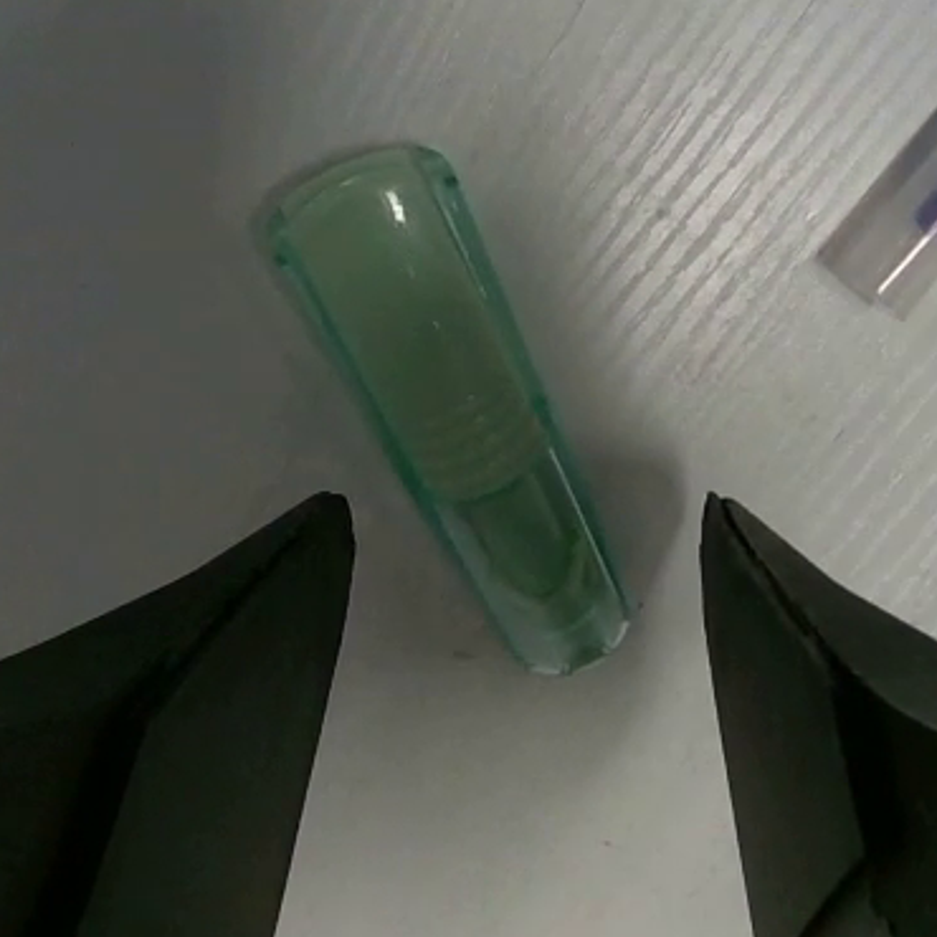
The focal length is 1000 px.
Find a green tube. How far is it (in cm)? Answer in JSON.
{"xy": [376, 241], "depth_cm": 13.3}
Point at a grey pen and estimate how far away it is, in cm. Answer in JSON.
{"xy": [910, 221], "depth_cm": 15.2}
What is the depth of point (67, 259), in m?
0.14
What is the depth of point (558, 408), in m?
0.15
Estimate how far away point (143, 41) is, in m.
0.13
